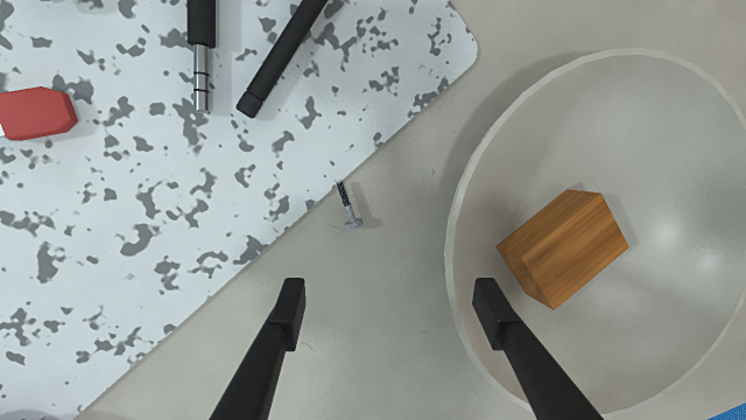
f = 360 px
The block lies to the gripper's right.
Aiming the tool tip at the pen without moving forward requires 4.7 cm left and 7.7 cm up.
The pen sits 16.8 cm from the camera.
